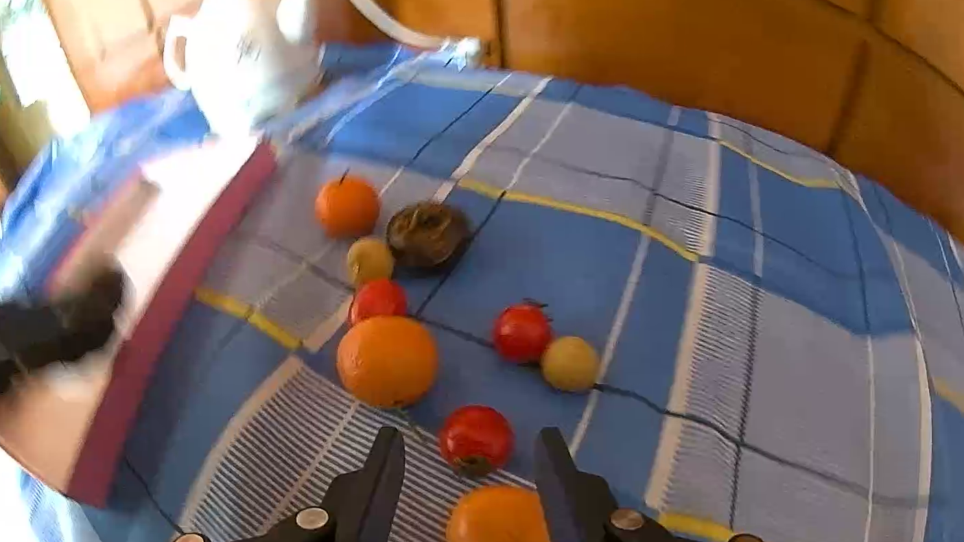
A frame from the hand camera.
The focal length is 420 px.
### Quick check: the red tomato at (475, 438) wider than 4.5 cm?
no

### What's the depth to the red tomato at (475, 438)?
154 mm

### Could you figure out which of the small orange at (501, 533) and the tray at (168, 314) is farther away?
the tray

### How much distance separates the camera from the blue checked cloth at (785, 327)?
194 mm

